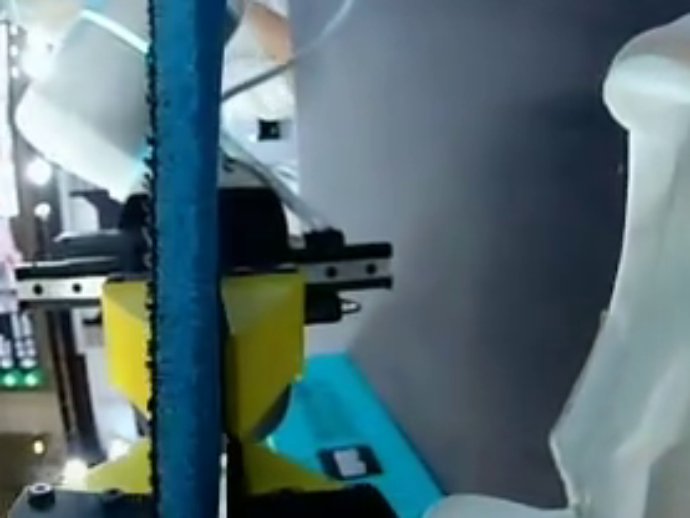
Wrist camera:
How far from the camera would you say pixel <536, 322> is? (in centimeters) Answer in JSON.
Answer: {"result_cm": 33.0}
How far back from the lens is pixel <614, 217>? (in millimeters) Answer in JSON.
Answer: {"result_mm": 258}
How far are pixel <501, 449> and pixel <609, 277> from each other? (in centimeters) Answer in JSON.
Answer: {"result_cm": 16.5}
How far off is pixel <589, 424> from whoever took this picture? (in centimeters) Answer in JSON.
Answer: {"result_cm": 14.4}
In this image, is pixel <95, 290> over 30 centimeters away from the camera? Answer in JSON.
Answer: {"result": false}
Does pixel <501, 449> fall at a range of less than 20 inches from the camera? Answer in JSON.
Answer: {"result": true}
